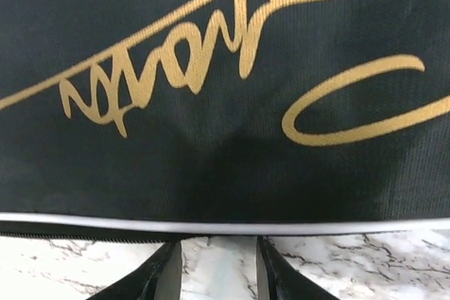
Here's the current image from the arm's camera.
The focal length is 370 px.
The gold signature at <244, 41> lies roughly 86 millimeters from the fingertips.
